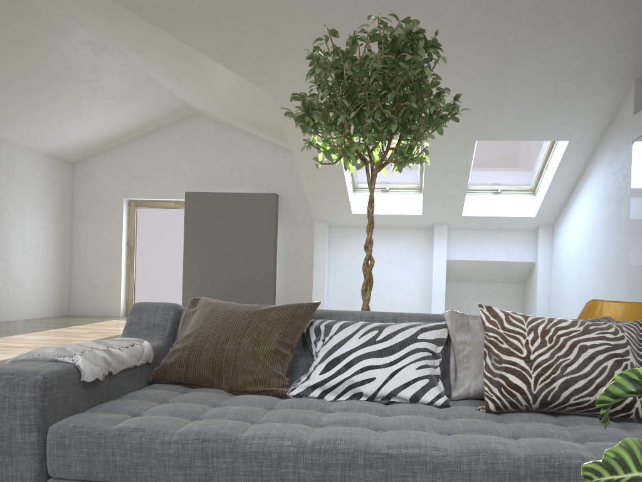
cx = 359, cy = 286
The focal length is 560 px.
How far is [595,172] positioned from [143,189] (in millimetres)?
7518

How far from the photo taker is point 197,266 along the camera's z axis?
960 centimetres

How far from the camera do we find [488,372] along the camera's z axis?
180 cm

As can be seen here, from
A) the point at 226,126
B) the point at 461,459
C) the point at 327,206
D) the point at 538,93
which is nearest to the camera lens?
the point at 461,459

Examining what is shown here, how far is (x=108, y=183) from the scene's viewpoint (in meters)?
10.1

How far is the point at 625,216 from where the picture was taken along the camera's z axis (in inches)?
219

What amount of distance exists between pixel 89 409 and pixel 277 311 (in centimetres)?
70

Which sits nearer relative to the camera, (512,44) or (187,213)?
(512,44)

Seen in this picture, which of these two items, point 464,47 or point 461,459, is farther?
point 464,47

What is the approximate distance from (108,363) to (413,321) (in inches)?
42.7

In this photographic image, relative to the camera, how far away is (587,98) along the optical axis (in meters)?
5.73

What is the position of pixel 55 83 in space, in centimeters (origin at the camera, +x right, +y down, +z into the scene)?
(-408, -273, 747)

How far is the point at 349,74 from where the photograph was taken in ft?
7.72

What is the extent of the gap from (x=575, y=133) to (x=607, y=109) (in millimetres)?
470

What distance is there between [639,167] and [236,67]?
4.06 metres

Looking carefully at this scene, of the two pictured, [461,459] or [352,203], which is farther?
[352,203]

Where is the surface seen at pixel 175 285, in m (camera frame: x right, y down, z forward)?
(-3.36, -0.02, 10.19)

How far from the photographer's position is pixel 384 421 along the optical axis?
161 centimetres

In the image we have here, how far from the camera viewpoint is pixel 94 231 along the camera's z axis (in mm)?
10119

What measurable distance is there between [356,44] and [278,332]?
4.61ft

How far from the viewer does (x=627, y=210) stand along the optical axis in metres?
5.51

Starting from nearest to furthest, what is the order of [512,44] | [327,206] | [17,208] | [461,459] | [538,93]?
[461,459] < [512,44] < [538,93] < [327,206] < [17,208]

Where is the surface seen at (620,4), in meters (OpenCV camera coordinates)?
(2.18, -2.36, 4.65)
